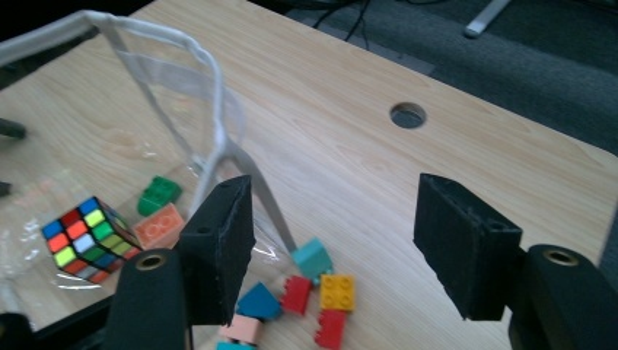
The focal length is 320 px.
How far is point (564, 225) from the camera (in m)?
0.340
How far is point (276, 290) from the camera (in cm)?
32.0
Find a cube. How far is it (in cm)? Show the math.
Position in the image: (89, 236)
Opposite edges: (68, 211), (110, 272)
Size in pixels = √((110 − 68)² + (272 − 211)²) = 74 px
Actual size ≈ 7.5 cm
Depth = focal length × actual size ÷ size in pixels = 320 × 7.5 ÷ 74 = 32.4 cm
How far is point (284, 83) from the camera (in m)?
0.479
